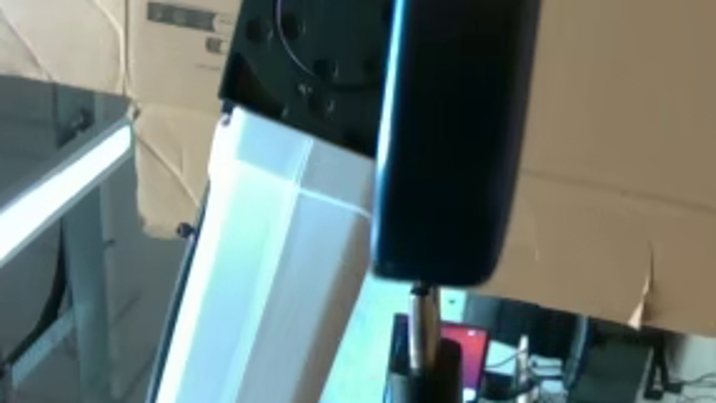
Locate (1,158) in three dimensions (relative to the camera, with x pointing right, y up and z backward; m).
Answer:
(-1.671, 0.190, -4.097)

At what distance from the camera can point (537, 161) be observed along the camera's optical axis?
84.2cm

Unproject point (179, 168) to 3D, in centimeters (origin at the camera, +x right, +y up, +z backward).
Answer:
(-18.2, 3.2, -87.9)

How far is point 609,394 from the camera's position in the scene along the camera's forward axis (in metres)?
3.781

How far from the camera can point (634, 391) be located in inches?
147.72

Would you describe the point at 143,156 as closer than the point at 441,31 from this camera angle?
No

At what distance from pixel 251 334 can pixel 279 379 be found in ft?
0.062

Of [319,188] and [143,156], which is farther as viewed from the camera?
[143,156]

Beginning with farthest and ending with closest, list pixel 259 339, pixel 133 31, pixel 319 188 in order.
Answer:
pixel 133 31, pixel 259 339, pixel 319 188

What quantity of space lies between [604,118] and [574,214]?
0.109m

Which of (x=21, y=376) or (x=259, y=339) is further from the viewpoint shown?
(x=21, y=376)

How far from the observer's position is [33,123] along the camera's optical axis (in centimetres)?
419.5

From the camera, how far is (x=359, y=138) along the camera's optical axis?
0.235 m

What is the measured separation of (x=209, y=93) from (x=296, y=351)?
0.601m

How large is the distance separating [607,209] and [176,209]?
0.459m

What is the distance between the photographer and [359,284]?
0.861ft

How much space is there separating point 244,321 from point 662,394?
12.306 feet

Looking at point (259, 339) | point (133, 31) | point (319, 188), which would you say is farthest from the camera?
point (133, 31)

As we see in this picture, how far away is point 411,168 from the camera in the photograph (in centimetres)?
5.5

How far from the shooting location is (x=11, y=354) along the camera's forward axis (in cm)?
417.1

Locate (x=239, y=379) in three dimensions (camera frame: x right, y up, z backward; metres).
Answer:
(-0.039, -0.061, -0.279)

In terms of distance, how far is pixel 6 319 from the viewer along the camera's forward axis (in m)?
4.196

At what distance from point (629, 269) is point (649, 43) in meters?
0.243
